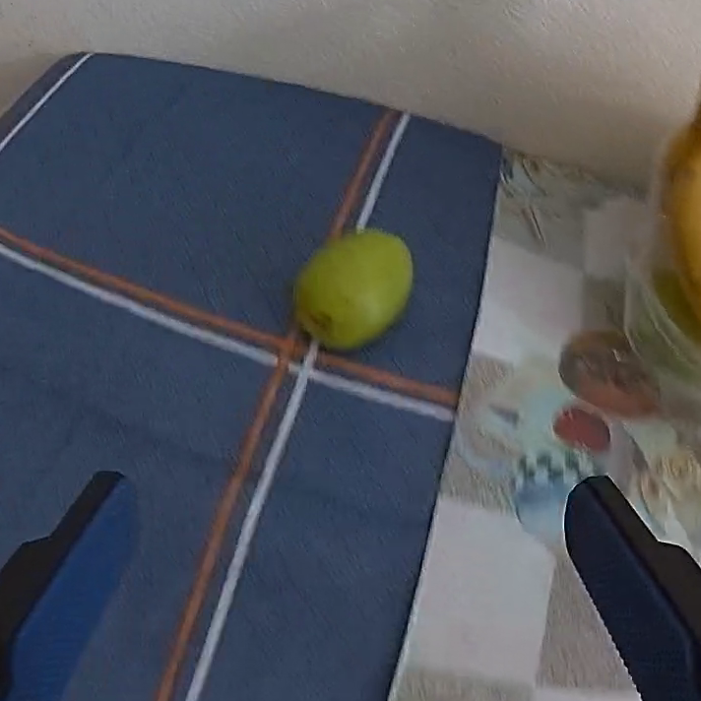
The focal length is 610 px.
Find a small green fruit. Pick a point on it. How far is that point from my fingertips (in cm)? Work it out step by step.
Where the fingertips would meet: pixel (346, 467), depth ≈ 13.1 cm
Small green fruit: pixel (350, 294), depth ≈ 22.3 cm
Ahead = object depth - fingertip depth = 22.3 - 13.1 = 9.2 cm
Right of the fingertips ≈ 0.1 cm
Down from the fingertips ≈ -4.0 cm
Straight-line distance = sqrt(ahead^2 + right^2 + down^2) = sqrt(9.2^2 + 0.1^2 + (-4.0)^2) = 10.0 cm
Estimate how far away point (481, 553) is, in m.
0.203
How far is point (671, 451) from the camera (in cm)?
23.3
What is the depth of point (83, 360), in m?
0.229
